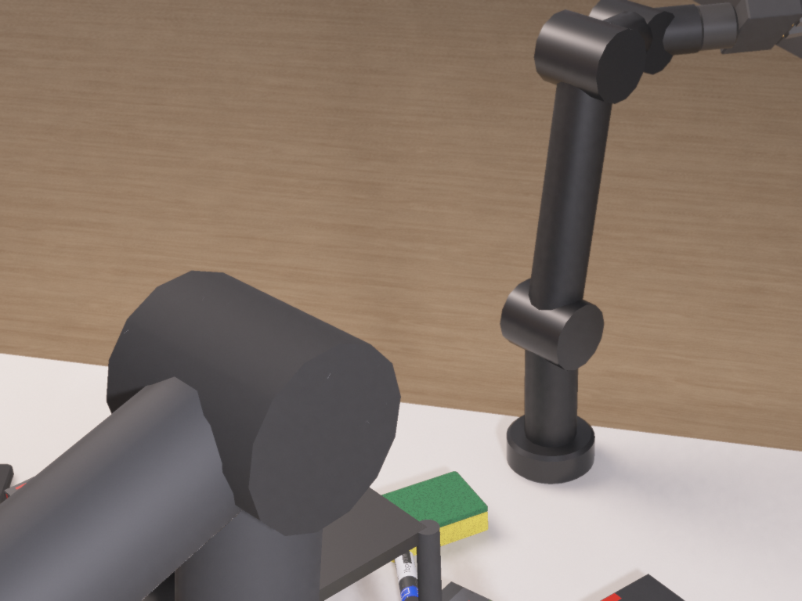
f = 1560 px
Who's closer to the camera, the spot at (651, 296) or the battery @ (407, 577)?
the battery @ (407, 577)

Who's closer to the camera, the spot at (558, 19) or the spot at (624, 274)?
the spot at (558, 19)

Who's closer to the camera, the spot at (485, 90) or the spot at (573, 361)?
the spot at (573, 361)

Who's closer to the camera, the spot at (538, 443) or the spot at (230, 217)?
the spot at (538, 443)

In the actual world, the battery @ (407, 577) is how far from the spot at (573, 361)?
approximately 0.3 metres

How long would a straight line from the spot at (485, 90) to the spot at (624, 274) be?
approximately 1.2 metres

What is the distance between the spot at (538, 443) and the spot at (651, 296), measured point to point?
approximately 2.0 metres

